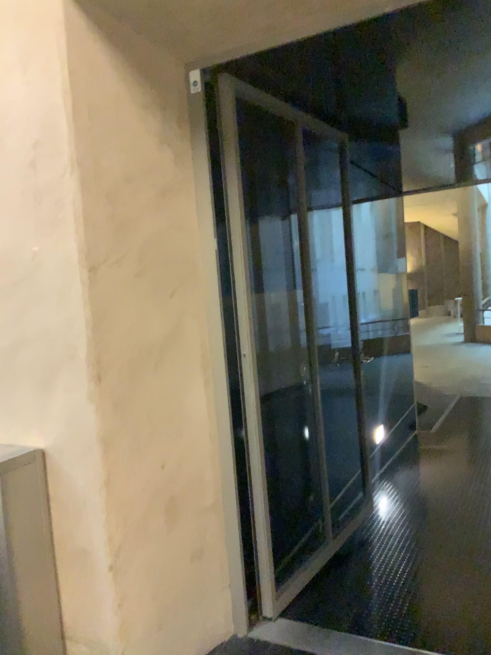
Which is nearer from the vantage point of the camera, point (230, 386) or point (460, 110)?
point (230, 386)

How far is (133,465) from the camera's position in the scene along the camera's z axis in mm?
2088

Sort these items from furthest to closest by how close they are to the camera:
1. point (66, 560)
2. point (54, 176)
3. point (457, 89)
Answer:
point (457, 89) > point (66, 560) > point (54, 176)

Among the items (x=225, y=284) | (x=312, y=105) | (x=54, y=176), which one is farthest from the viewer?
(x=312, y=105)

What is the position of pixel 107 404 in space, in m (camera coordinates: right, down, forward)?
(-0.51, 0.31, 2.03)

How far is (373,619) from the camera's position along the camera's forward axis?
2.53m

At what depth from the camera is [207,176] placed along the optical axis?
238 centimetres

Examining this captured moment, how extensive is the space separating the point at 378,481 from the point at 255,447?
1.59 metres

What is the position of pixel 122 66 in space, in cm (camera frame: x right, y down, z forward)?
(-47, -98, 209)

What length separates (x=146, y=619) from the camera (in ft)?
6.89

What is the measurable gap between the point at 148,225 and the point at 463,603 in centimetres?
232

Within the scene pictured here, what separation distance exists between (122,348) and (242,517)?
103cm

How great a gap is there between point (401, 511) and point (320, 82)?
270 cm

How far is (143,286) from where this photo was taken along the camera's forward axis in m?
2.15

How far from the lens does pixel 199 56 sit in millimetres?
2266

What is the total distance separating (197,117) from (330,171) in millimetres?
1320

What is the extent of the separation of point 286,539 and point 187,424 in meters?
1.00

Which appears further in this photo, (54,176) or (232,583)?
(232,583)

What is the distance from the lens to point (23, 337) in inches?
83.3

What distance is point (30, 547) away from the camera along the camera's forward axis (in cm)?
206

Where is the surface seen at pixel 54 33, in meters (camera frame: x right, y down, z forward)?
(-0.68, -1.02, 1.94)

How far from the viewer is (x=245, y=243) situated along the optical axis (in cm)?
246

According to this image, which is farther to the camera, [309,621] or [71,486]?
[309,621]
